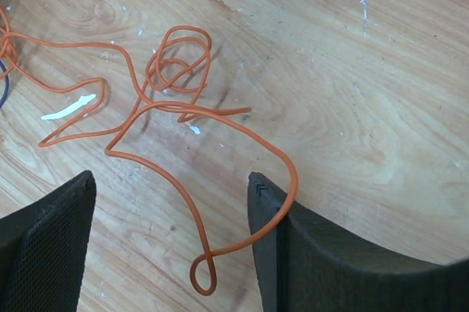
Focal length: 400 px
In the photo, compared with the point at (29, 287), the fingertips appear higher.
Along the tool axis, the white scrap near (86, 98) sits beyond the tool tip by 72mm.
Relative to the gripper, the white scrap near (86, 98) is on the left.
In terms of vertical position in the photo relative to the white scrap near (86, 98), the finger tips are further down.
